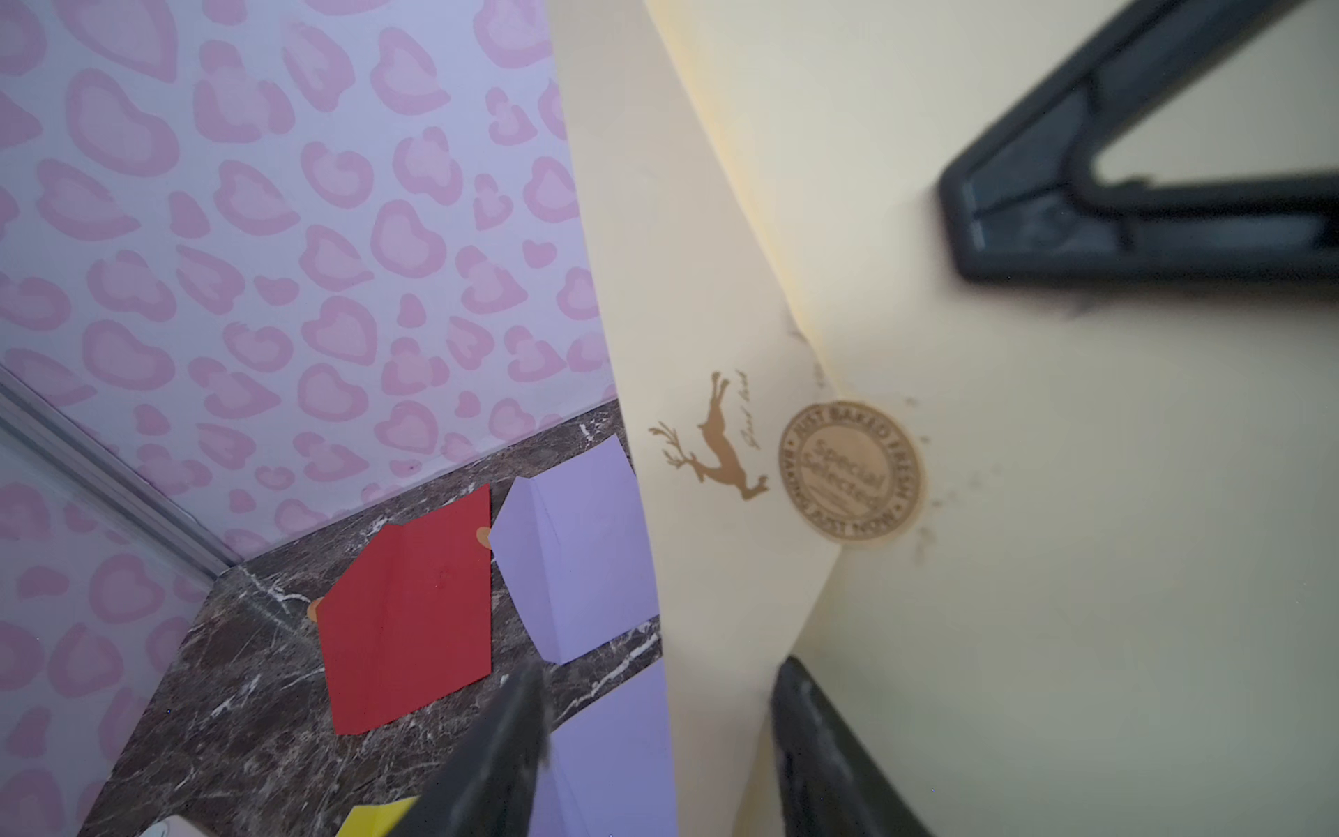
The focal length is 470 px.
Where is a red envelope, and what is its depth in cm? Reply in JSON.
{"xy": [406, 608], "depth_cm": 44.8}
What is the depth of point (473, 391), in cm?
59.0
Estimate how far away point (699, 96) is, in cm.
8.6
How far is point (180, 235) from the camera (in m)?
0.436
